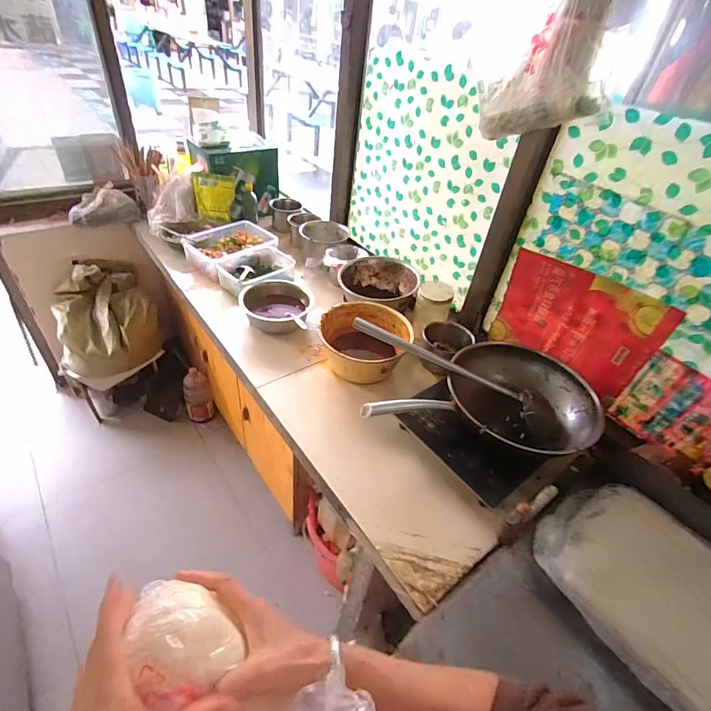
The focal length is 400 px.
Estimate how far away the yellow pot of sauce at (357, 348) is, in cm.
107.8
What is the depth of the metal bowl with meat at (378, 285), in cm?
126.7
